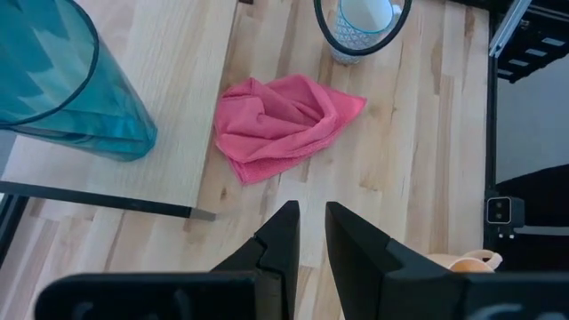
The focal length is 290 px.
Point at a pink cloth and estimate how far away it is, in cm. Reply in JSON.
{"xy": [281, 118], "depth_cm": 47.5}
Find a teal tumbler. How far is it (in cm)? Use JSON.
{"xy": [72, 106], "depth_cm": 16.4}
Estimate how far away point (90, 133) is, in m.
0.200
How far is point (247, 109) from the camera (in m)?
0.455
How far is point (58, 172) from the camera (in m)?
0.294
